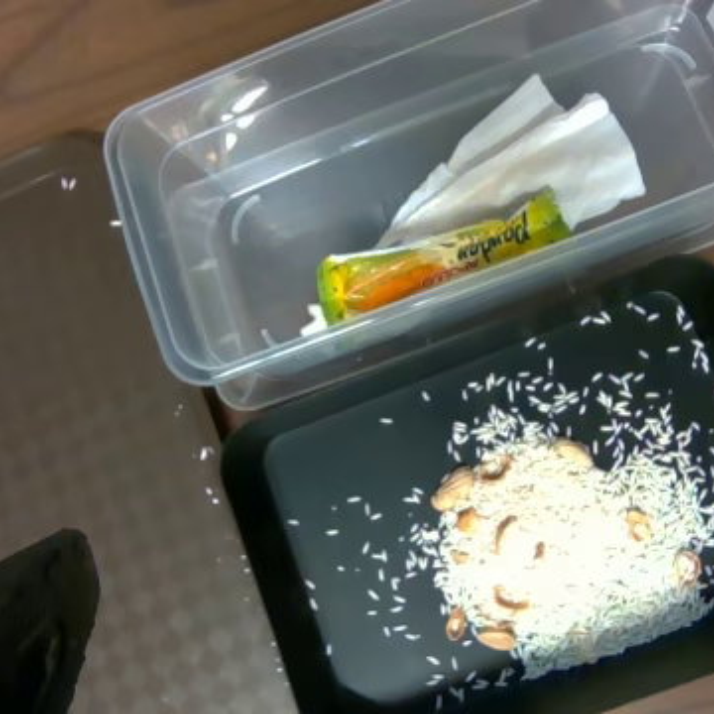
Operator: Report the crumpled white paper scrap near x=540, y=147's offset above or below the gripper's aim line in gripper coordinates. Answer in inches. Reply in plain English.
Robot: The TCP, moving up or down in the gripper frame to center on the crumpled white paper scrap near x=540, y=147, needs to go 1.2 inches up.
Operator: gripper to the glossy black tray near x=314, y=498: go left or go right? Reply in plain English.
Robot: The side of the gripper that the glossy black tray near x=314, y=498 is on is the left.
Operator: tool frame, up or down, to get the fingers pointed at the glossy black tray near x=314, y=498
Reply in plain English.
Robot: In the gripper's own frame, pointing straight at the glossy black tray near x=314, y=498 requires the gripper to move down.
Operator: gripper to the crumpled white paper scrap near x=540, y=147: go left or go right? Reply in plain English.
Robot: The side of the gripper that the crumpled white paper scrap near x=540, y=147 is on is the right.
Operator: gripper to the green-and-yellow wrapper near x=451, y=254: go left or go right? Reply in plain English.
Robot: The side of the gripper that the green-and-yellow wrapper near x=451, y=254 is on is the right.
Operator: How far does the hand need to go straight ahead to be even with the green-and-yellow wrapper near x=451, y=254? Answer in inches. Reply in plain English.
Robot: For the fingertips to be even with the green-and-yellow wrapper near x=451, y=254, the arm must advance 9.9 inches.
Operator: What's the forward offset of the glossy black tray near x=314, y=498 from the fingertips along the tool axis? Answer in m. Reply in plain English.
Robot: Depth-wise, along the approach, the glossy black tray near x=314, y=498 lies in front of the fingers by 0.216 metres.
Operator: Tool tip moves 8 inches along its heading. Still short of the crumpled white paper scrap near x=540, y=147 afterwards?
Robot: Yep.
